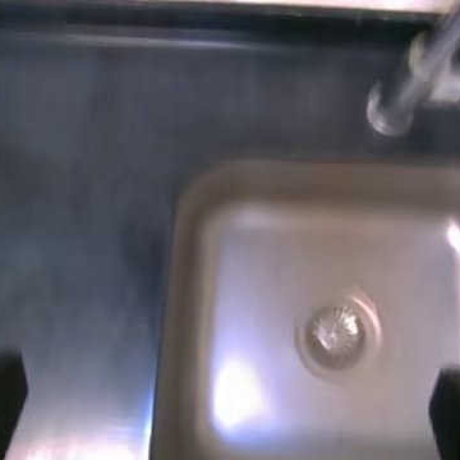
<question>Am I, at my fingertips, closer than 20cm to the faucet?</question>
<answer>No.</answer>
